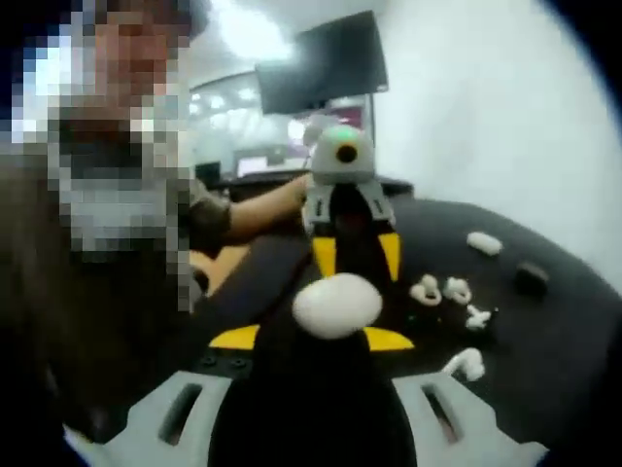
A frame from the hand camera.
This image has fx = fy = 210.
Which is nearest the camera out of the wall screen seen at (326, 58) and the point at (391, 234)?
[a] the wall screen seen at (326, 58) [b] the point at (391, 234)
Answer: [b]
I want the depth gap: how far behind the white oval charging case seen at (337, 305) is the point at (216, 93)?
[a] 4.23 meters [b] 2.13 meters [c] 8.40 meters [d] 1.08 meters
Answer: [b]
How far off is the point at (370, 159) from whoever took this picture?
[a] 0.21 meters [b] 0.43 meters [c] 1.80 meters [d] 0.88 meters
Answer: [a]
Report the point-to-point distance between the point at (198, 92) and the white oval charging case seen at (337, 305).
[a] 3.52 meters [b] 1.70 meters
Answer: [a]
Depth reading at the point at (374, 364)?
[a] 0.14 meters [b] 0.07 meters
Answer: [b]
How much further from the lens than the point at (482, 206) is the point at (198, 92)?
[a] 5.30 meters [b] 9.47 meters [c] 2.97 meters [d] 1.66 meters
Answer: [d]
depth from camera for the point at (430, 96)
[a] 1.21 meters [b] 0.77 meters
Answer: [b]
